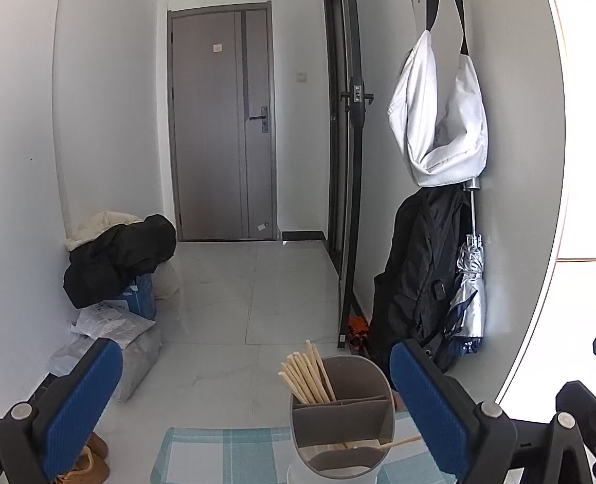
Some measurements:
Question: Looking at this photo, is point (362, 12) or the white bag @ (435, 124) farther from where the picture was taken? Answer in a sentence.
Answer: Depth comparison of point (362, 12) and the white bag @ (435, 124): the farther is point (362, 12).

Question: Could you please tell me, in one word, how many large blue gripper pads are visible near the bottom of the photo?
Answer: Two

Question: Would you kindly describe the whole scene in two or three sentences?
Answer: The photo shows a pale hallway with a shiny tiled floor and a grey door at the far end. Bags and dark fabric are piled along the left wall, while a white bag, a black backpack and a folded silver umbrella hang on the right. In the foreground, a divided holder with wooden sticks stands by a checked cloth, between the gripper's fingers.

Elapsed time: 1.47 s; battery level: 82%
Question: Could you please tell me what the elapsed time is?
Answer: The elapsed time is 1.47 s.

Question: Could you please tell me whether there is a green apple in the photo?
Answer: No, there is no green apple in the photo.

